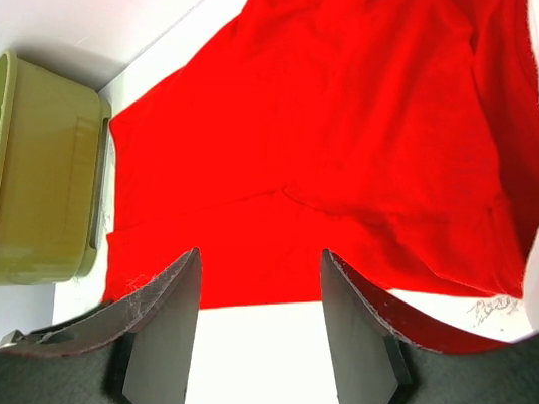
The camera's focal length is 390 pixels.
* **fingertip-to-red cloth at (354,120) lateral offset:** 78 mm right
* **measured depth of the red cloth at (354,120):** 325 mm
